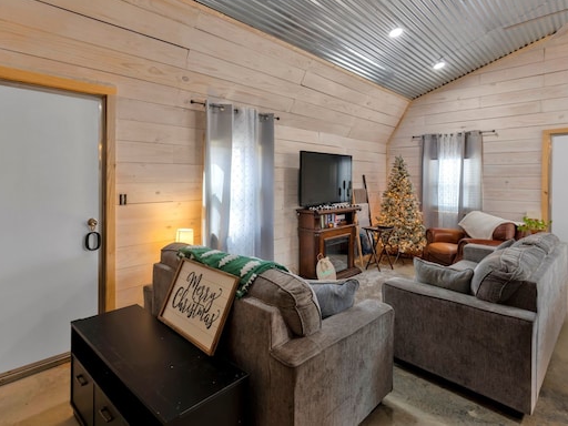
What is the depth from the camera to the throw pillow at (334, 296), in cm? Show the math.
Edges: (309, 284), (359, 284)
Actual size across the view ≈ 28.0 cm
Size in pixels = 359 - 309 = 50 px
Focal length ≈ 320 px
Distance = focal length * actual size / size in pixels = 320 * 28.0 / 50 = 179.2 cm
